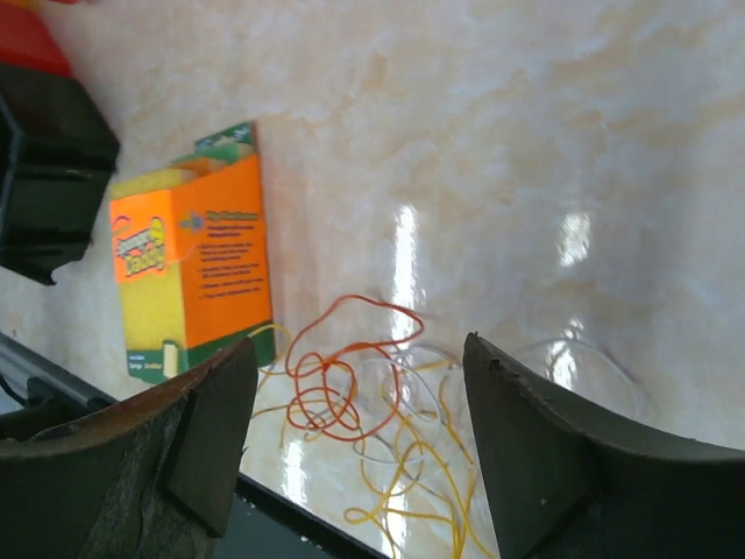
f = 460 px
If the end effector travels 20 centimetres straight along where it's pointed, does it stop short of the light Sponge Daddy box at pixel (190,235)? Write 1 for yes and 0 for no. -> 0
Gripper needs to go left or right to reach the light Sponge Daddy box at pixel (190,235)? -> Left.
